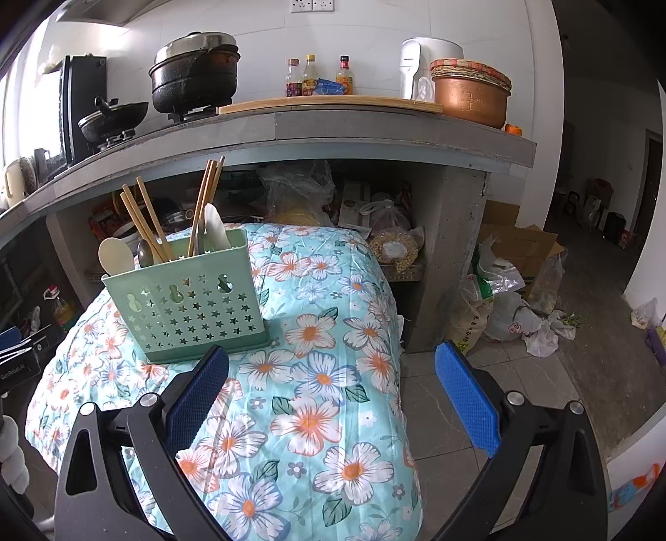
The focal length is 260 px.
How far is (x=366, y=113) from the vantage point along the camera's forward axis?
40.6cm

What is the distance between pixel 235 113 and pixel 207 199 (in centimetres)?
26.5

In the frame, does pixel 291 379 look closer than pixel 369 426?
No

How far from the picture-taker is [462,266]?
66.0cm

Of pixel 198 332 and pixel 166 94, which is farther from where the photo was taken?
pixel 166 94

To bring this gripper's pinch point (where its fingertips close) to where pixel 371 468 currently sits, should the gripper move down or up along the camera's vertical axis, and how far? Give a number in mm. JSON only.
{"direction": "down", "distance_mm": 143}

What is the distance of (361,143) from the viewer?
0.460m

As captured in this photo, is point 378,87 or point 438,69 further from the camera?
point 378,87

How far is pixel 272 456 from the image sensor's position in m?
0.194

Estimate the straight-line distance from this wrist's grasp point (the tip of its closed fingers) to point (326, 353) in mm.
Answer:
170

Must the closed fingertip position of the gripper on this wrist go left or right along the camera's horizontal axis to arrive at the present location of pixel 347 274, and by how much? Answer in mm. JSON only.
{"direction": "right", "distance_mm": 28}

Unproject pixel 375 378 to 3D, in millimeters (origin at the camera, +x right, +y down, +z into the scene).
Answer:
(51, 117, 268)

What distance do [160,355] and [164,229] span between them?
0.630 meters

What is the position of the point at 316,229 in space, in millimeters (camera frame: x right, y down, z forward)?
(-30, -98, 544)

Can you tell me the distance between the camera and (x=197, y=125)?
40.0 cm

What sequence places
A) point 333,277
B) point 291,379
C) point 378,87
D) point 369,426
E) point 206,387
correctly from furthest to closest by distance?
point 378,87
point 333,277
point 291,379
point 369,426
point 206,387

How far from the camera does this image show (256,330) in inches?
11.90

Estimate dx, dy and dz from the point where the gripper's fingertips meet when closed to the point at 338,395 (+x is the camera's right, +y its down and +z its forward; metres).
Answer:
(0.008, 0.091, 0.120)

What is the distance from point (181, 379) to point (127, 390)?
273 mm

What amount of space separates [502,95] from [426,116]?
0.229m

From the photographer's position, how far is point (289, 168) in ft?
1.988

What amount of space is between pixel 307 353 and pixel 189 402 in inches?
8.92

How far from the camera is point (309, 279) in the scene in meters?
0.404

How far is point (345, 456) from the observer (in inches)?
7.76

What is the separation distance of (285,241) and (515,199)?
4.063ft

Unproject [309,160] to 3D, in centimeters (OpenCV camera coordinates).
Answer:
(-5.3, -29.5, 61.6)

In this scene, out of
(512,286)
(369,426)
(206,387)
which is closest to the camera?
(206,387)
